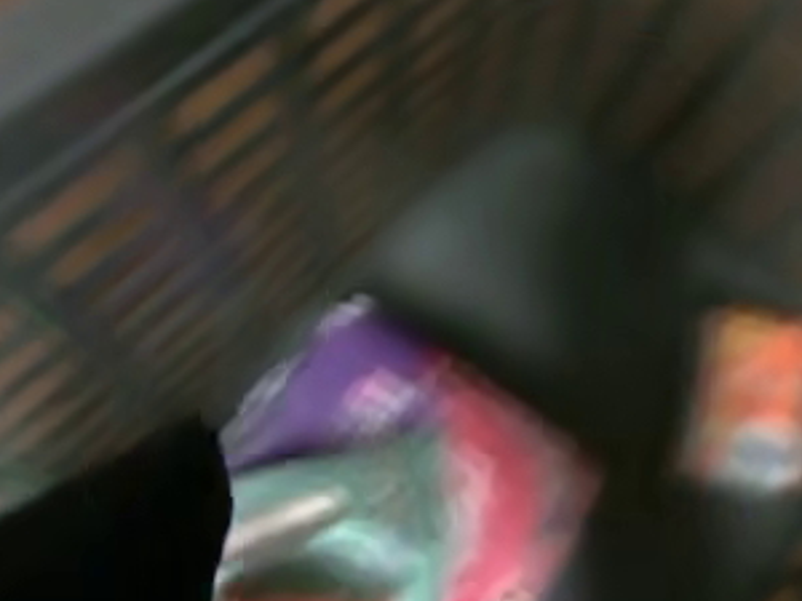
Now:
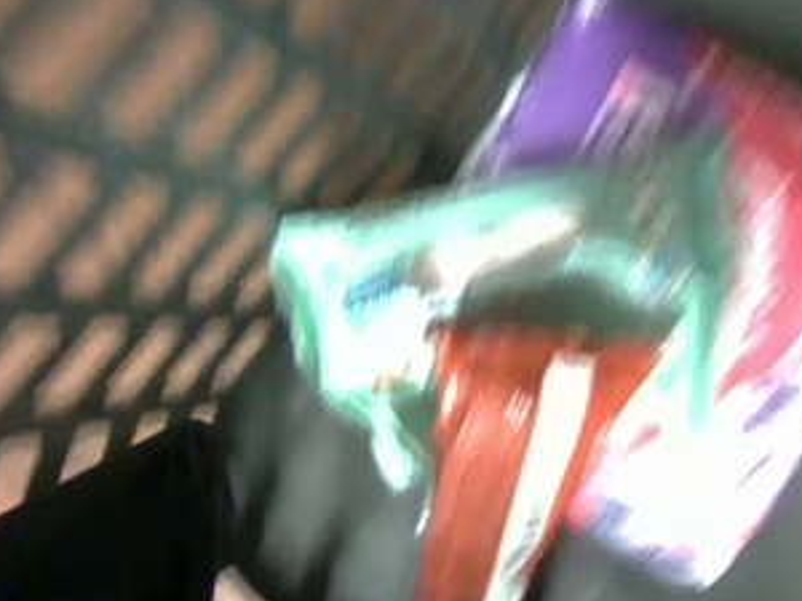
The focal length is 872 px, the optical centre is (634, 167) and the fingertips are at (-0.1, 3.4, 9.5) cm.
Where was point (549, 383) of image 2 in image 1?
out of view
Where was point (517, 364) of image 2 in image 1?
out of view
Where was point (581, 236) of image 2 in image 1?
[341, 516]
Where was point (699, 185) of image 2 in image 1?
[429, 471]
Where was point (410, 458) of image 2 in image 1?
out of view
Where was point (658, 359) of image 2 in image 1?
out of view
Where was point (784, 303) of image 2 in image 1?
[485, 563]
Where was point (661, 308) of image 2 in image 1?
[399, 573]
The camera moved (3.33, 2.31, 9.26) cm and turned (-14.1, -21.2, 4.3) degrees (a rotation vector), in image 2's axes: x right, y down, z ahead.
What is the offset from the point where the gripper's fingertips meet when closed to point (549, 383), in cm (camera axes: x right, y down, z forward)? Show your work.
In image 1: out of view, so can't triangulate
Depth ≈ 18.6 cm
Right of the camera = (x − centre x) × depth / focal length = (549 − 634) × 18.6 / 872 = -1.8 cm
Down from the camera = (y − centre y) × depth / focal length = (383 − 167) × 18.6 / 872 = 4.6 cm
Offset = (right, down, depth) − fingertips = (-1.8, 4.6, 18.6) − (-0.1, 3.4, 9.5) = (-1.7, 1.2, 9.1) cm
Between the fingers? no
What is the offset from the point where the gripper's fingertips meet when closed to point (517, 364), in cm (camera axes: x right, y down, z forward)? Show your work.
In image 1: out of view, so can't triangulate
Depth ≈ 18.8 cm
Right of the camera = (x − centre x) × depth / focal length = (517 − 634) × 18.8 / 872 = -2.5 cm
Down from the camera = (y − centre y) × depth / focal length = (364 − 167) × 18.8 / 872 = 4.2 cm
Offset = (right, down, depth) − fingertips = (-2.5, 4.2, 18.8) − (-0.1, 3.4, 9.5) = (-2.4, 0.8, 9.3) cm
Between the fingers? no
